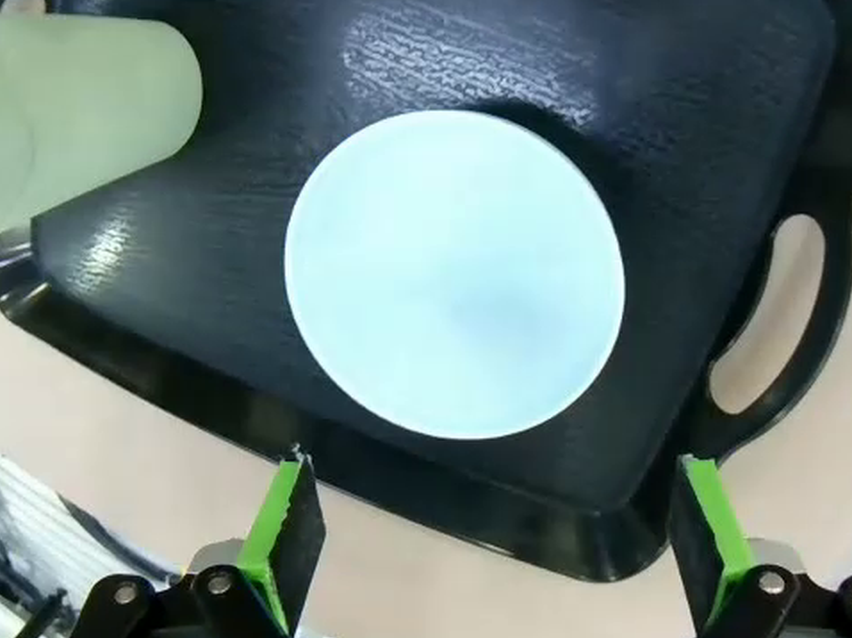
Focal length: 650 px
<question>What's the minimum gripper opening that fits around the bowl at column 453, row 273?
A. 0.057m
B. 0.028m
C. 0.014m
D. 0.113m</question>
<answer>D. 0.113m</answer>
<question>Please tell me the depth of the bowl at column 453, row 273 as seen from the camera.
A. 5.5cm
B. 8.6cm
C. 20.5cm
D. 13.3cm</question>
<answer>C. 20.5cm</answer>
